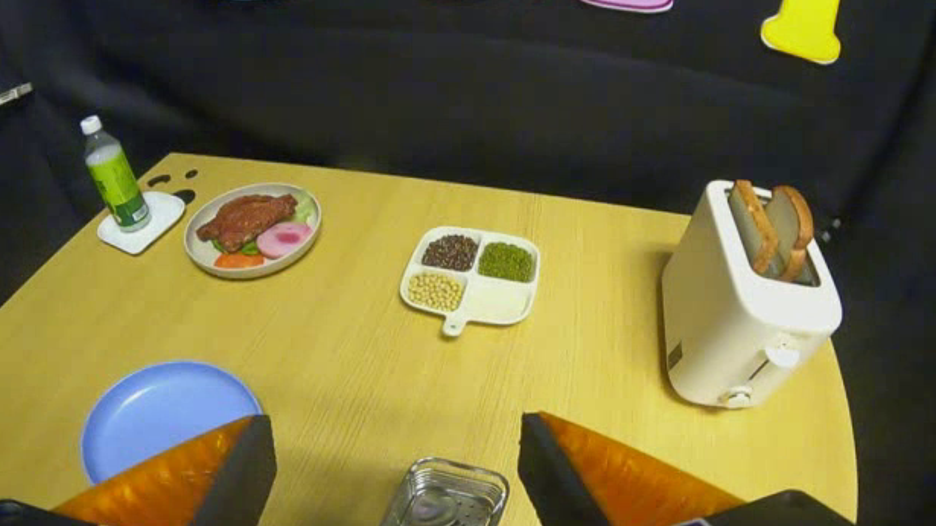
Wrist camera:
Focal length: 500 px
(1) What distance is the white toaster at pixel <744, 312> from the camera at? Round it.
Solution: approx. 33 cm
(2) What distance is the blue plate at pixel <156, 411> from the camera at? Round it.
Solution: approx. 45 cm
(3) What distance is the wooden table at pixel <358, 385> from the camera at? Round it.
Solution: approx. 49 cm
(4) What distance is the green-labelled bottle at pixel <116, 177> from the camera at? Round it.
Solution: approx. 67 cm
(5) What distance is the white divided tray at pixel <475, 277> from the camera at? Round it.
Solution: approx. 59 cm
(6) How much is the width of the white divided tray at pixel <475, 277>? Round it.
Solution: approx. 16 cm
